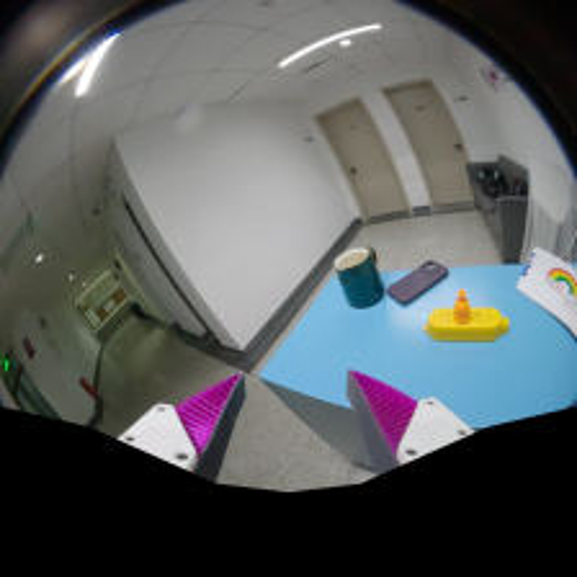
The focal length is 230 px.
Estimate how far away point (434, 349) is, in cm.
32.6
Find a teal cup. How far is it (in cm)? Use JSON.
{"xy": [359, 276], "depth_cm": 48.0}
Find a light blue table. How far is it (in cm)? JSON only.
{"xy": [387, 349], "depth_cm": 38.4}
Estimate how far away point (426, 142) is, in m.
2.339
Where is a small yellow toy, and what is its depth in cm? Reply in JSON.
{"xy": [464, 315], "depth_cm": 28.8}
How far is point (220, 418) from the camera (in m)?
0.091
